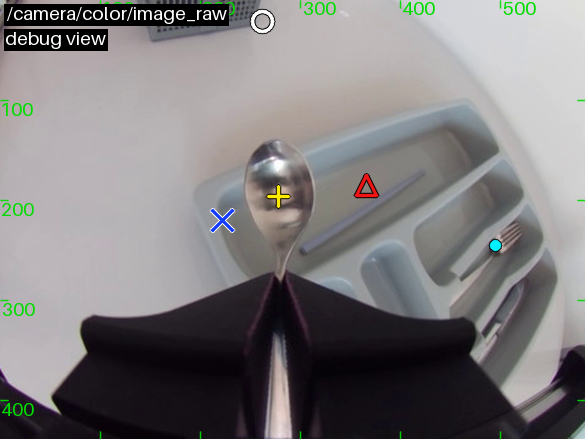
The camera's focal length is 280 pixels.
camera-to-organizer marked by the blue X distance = 180 millimeters
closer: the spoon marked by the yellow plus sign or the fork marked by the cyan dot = the spoon
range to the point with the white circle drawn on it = 315 millimeters
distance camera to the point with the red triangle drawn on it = 254 millimeters
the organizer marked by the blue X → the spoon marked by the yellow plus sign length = 82 millimeters
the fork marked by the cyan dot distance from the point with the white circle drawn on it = 431 millimeters
